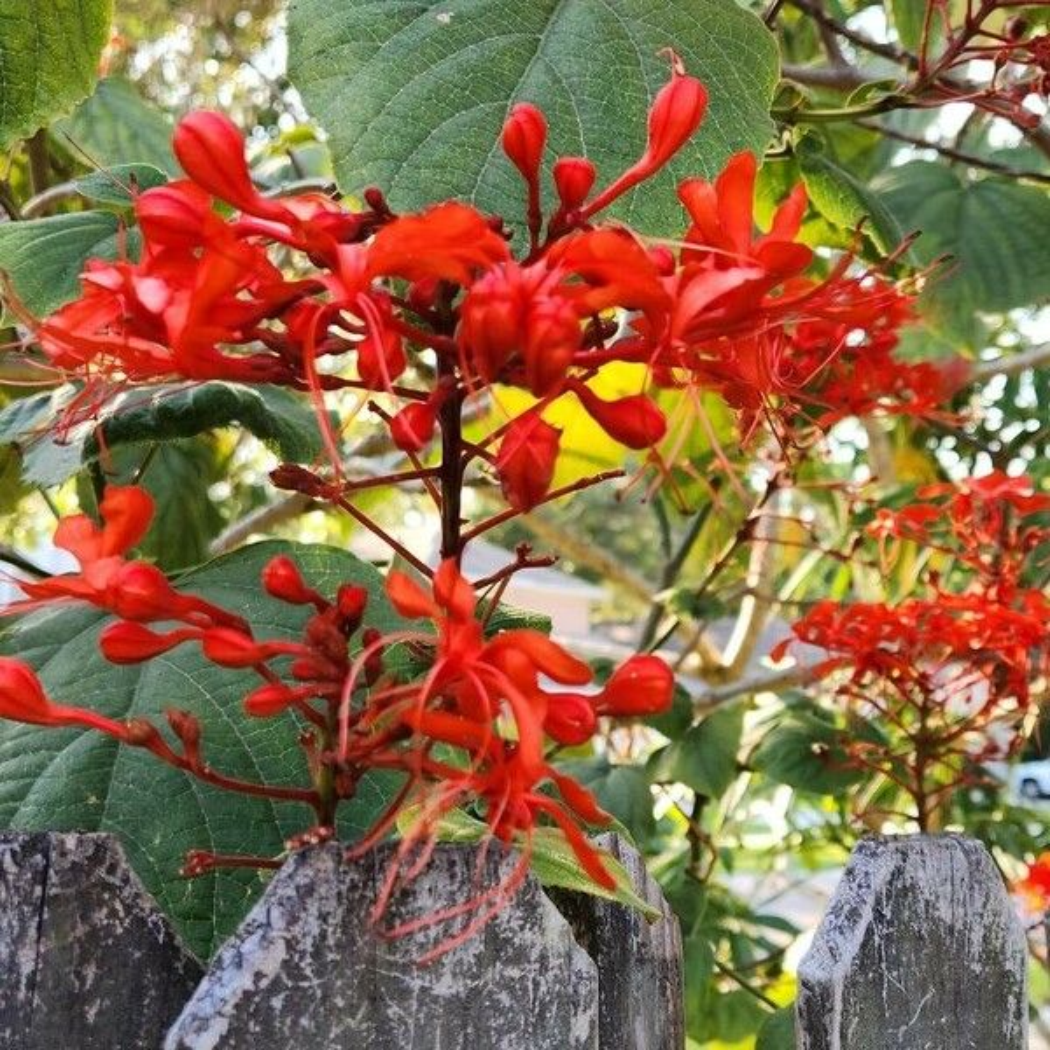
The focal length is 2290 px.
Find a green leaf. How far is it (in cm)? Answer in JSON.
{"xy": [548, 861], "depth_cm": 63.2}
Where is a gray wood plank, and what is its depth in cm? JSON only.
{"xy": [632, 959], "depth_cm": 70.3}
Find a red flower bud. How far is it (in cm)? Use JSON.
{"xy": [662, 133], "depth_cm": 65.9}
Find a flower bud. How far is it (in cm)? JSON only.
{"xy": [221, 163], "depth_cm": 62.8}
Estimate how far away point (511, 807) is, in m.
0.59
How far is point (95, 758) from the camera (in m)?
0.75
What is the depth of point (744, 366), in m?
0.70
